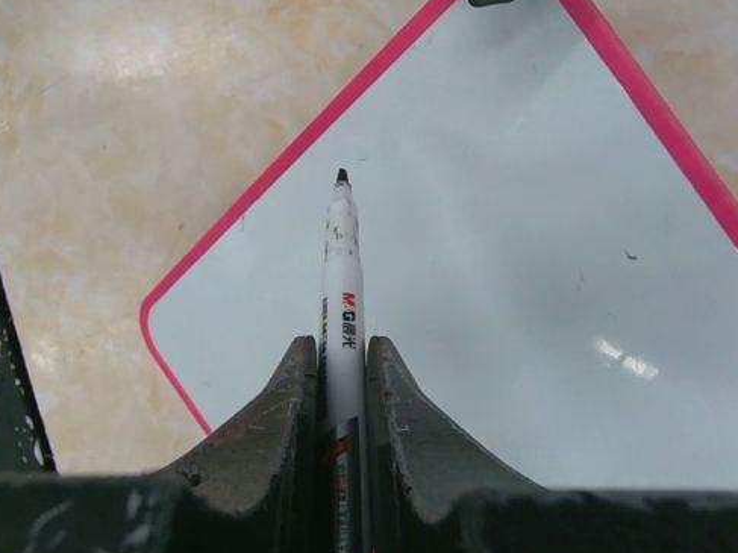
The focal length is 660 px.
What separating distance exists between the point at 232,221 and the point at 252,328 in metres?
0.051

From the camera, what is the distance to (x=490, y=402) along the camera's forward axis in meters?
0.248

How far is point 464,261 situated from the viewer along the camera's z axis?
0.756ft

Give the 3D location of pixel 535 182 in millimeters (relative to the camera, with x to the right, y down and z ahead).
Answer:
(52, -30, 206)

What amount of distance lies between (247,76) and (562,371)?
0.879ft

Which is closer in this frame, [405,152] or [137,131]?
[405,152]

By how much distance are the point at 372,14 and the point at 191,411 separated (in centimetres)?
25.9

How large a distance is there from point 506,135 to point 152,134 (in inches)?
10.03

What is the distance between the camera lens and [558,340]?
223mm

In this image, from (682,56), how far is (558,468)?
0.307m

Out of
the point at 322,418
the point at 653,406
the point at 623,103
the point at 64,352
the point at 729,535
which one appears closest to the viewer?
the point at 729,535

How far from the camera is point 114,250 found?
38.3 centimetres

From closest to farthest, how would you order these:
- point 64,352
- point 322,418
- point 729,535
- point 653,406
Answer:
1. point 729,535
2. point 322,418
3. point 653,406
4. point 64,352

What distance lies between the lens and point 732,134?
16.48 inches

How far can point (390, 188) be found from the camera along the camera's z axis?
0.235 metres

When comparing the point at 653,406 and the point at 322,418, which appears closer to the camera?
the point at 322,418

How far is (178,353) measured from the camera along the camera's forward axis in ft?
1.114

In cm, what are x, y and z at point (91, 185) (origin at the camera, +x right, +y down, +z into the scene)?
(-16.4, -5.4, 38.4)

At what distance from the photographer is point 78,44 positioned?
1.271 feet

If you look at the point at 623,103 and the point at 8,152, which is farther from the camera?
the point at 8,152

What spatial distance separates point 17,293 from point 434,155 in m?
0.280

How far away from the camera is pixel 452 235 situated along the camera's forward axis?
229 mm

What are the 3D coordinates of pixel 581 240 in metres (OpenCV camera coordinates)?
(0.066, -0.011, 0.206)
